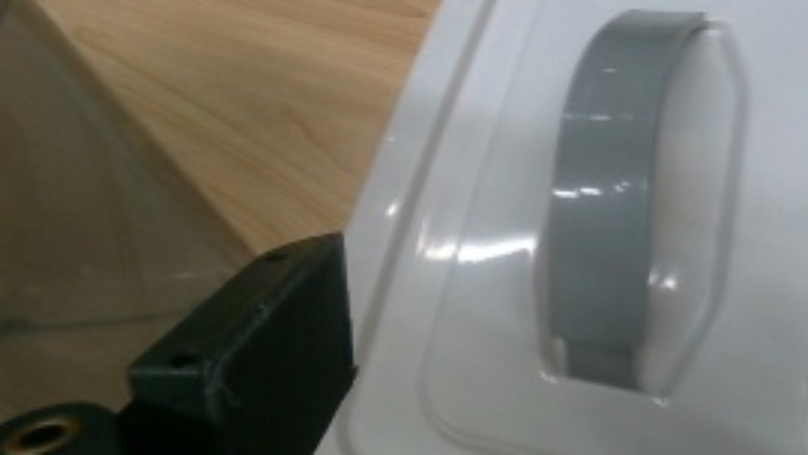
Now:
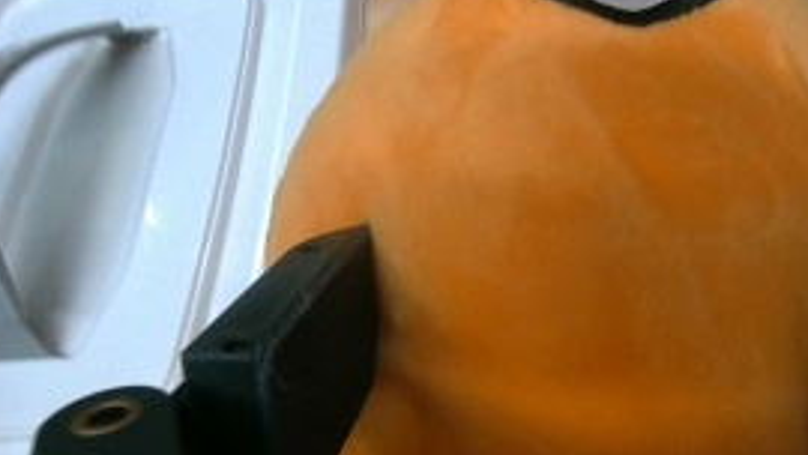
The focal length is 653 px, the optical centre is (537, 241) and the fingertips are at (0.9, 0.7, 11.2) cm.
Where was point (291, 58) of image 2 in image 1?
out of view
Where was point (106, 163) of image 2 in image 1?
[671, 176]
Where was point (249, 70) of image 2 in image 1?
out of view
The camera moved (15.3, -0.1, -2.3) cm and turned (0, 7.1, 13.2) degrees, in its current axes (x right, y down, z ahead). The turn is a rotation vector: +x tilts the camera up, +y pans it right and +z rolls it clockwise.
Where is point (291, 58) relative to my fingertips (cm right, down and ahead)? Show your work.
Same point in image 1: out of view, so can't triangulate
Estimated depth ≈ 23.0 cm
Right of the camera = (x - centre x) · depth / focal length = (291 - 537) · 23.0 / 653 = -8.7 cm
Down from the camera = (y - centre y) · depth / focal length = (58 - 241) · 23.0 / 653 = -6.4 cm
From the fingertips = (right, down, depth) - fingertips = (-8.7, -6.4, 23.0) - (0.9, 0.7, 11.2) = (-9.6, -7.1, 11.8) cm
Is that point where the fingertips would close? no
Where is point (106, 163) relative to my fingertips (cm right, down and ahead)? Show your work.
Same point in image 1: (671, 176)
Lens distortion: small
With the camera's turn undone = (671, 176) rotated by (0, -7.1, -13.2) degrees = (571, 158)
Parallax in x = 571 - 106 = 465 px
Pixels from centre = 571 - 537 = 34 px
Depth = (focal length · move right - pixels from centre · move ahead) / parallax = (653 · 15.3 - 34 · (-2.3)) / 465 = (9990.9 - (-78.2)) / 465 = 10069.1 / 465 = 21.7 cm
Right of the camera ≈ -14.5 cm
Down from the camera ≈ -2.6 cm
From the fingertips = (right, down, depth) - fingertips = (-14.5, -2.6, 21.7) - (0.9, 0.7, 11.2) = (-15.4, -3.3, 10.5) cm
Is that point where the fingertips would close? no
